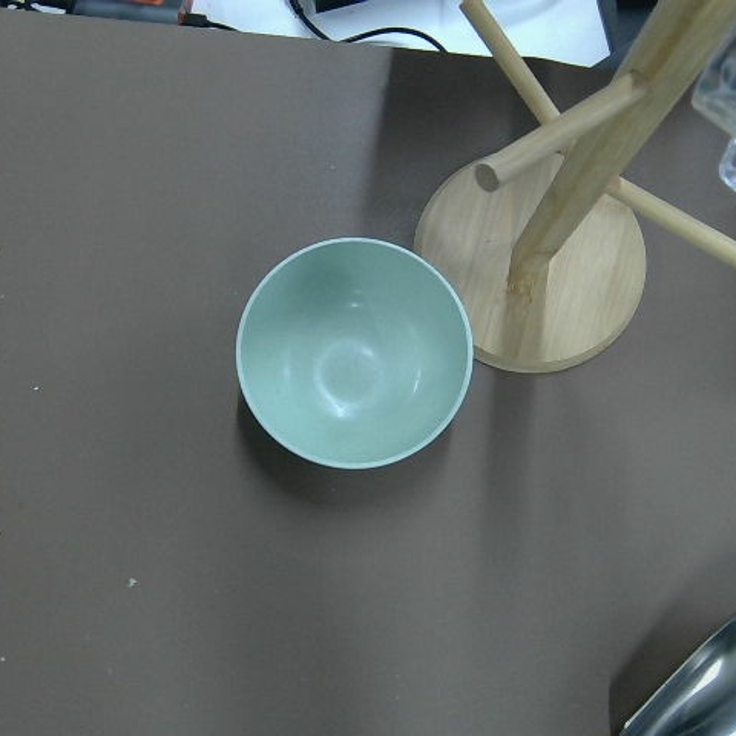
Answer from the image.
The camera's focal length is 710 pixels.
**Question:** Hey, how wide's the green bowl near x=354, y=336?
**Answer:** 13.4 centimeters.

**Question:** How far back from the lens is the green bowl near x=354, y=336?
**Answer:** 45.0 centimeters.

